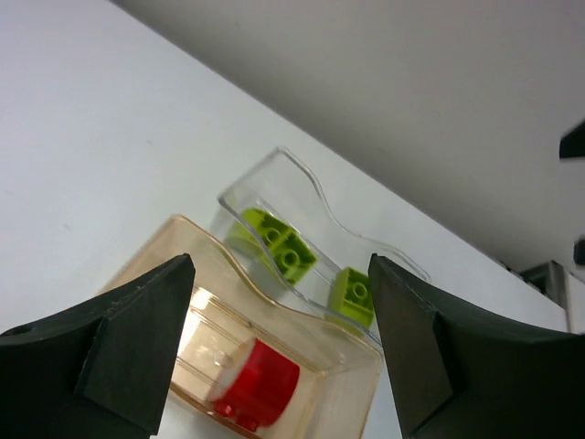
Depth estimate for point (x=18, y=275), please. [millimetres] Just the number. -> 219
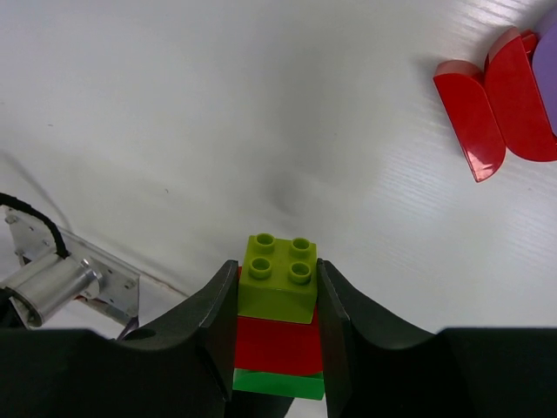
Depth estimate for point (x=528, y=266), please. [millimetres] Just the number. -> 234
